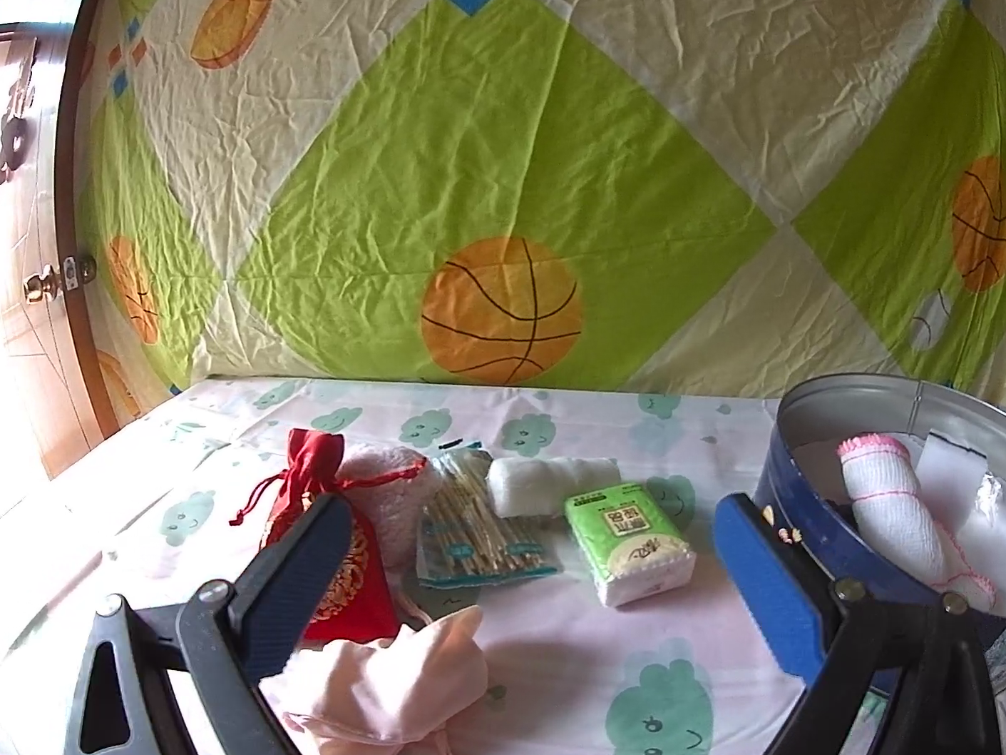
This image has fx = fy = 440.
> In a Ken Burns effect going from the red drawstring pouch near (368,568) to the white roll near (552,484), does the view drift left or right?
right
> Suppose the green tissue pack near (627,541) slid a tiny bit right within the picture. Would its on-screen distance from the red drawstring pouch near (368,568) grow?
yes
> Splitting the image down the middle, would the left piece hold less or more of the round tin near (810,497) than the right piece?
less
